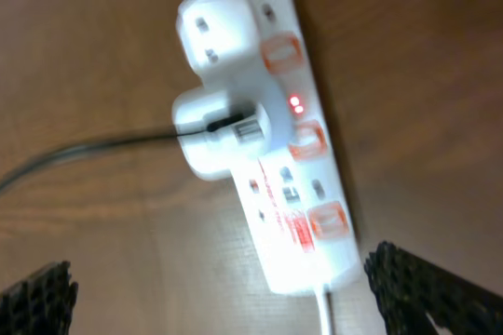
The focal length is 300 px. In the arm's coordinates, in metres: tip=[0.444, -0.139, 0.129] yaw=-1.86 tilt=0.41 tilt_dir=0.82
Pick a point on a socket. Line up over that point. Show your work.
Socket: at (286, 177)
Going straight down, the gripper lands at: (271, 181)
Error right in the picture ≈ 0.009 m
Error up in the picture ≈ 0.004 m
Picture right, in the arm's axes = (cos(yaw), sin(yaw)) = (cos(-1.86), sin(-1.86)) = (-0.285, -0.958)
Picture up, in the arm's axes = (-sin(yaw), cos(yaw)) = (0.958, -0.285)
Move = error right × picture right + error up × picture up = 0.009 × (-0.285, -0.958) + 0.004 × (0.958, -0.285) = (0.001, -0.010) m
Goal = tip + move = (0.444, -0.139) + (0.001, -0.010) = (0.445, -0.149) m
Length of the move = √(0.001² + (-0.010)²) = 0.010 m
Already lined up (within 0.02 m)? 0.010 < 0.02, so yes
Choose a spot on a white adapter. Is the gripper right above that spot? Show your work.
White adapter: at (216, 130)
Going straight down, the gripper lands at: (271, 181)
Error right in the picture ≈ -0.025 m
Error up in the picture ≈ 0.035 m
Picture right, in the arm's axes = (cos(yaw), sin(yaw)) = (cos(-1.86), sin(-1.86)) = (-0.285, -0.958)
Picture up, in the arm's axes = (-sin(yaw), cos(yaw)) = (0.958, -0.285)
Move = error right × picture right + error up × picture up = -0.025 × (-0.285, -0.958) + 0.035 × (0.958, -0.285) = (0.041, 0.014) m
Goal = tip + move = (0.444, -0.139) + (0.041, 0.014) = (0.485, -0.125) m
Length of the move = √(0.041² + 0.014²) = 0.043 m
Lined up (within 0.02 m)? 0.043 ≥ 0.02, so no
